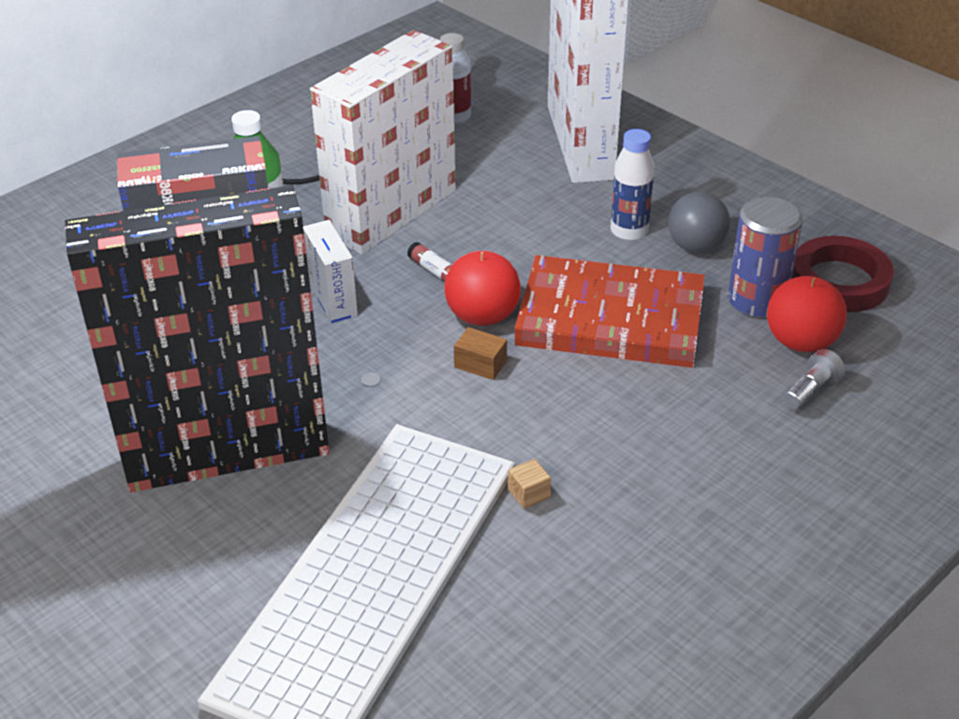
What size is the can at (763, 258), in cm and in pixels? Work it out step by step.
Real size ≈ 13.3 cm
Edge pixels: (754, 317), (774, 198)
Apparent size = √((774 − 754)² + (317 − 198)²) = 121 px
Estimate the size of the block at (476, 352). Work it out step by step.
Real size ≈ 5.7 cm
Edge pixels: (453, 345), (505, 361)
Apparent size = √((505 − 453)² + (361 − 345)²) = 54 px
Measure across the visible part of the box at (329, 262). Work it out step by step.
Real size ≈ 11.1 cm
Edge pixels: (325, 221), (336, 321)
Apparent size = √((336 − 325)² + (321 − 221)²) = 101 px
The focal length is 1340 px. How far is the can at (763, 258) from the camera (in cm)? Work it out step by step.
Distance = focal length × real size ÷ apparent size = 1340 × 13.3 ÷ 121 = 147.3 cm
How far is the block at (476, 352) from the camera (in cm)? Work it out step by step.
Distance = focal length × real size ÷ apparent size = 1340 × 5.7 ÷ 54 = 141.4 cm
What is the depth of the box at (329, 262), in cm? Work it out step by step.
Distance = focal length × real size ÷ apparent size = 1340 × 11.1 ÷ 101 = 147.3 cm
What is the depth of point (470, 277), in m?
1.433
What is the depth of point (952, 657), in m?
1.908
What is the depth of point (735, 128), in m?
2.964
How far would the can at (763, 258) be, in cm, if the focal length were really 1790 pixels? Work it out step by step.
Distance = focal length × real size ÷ apparent size = 1790 × 13.3 ÷ 121 = 196.8 cm
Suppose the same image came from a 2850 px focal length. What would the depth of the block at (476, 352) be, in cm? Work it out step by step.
Distance = focal length × real size ÷ apparent size = 2850 × 5.7 ÷ 54 = 300.8 cm
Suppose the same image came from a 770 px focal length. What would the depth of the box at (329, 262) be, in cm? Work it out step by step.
Distance = focal length × real size ÷ apparent size = 770 × 11.1 ÷ 101 = 84.6 cm
